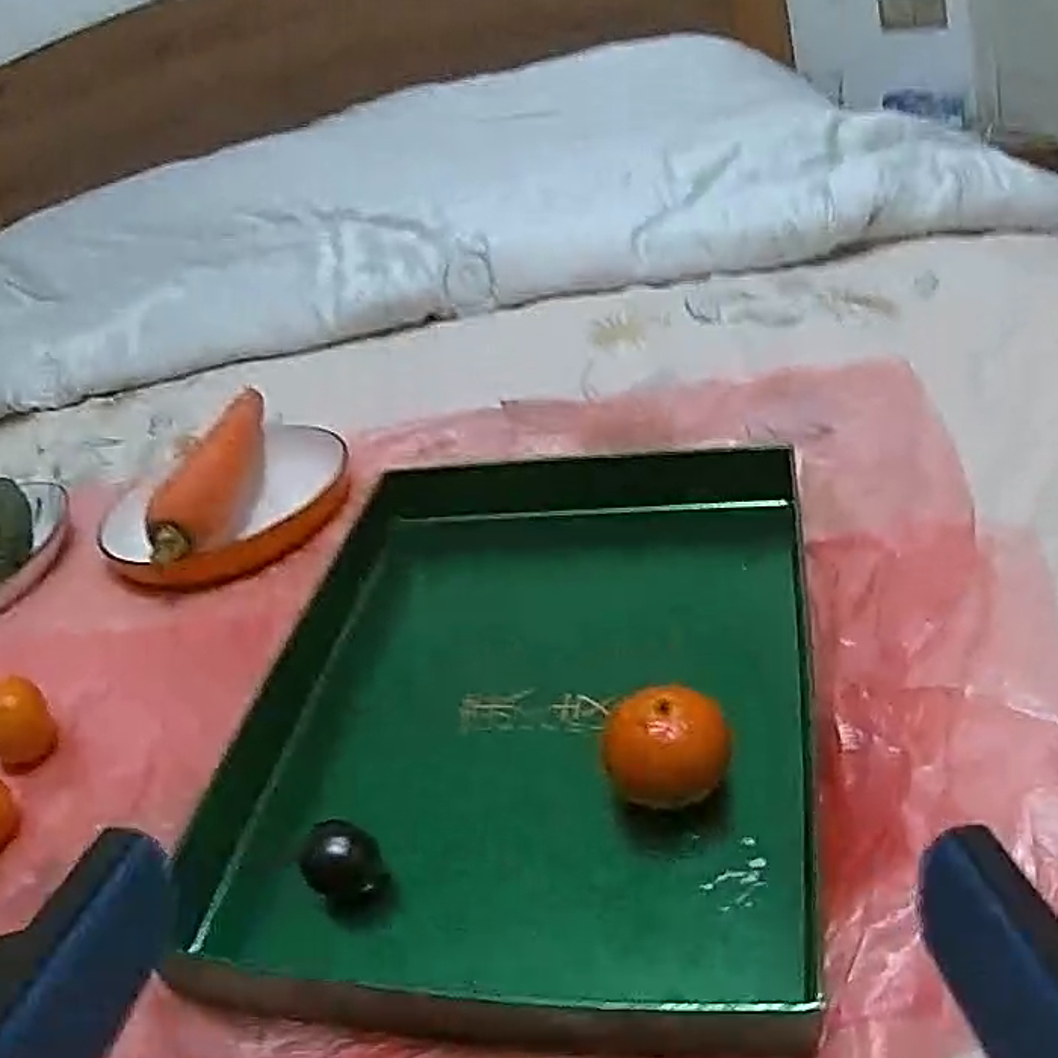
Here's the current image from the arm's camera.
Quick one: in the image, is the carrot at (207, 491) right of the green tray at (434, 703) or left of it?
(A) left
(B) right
A
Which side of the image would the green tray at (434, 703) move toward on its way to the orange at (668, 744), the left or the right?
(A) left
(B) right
B
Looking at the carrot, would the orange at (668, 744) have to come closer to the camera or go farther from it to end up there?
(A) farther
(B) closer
A
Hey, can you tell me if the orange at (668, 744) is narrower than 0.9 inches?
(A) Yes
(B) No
B
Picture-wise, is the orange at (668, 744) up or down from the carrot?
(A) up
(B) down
B
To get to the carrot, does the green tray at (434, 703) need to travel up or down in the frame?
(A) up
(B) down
A
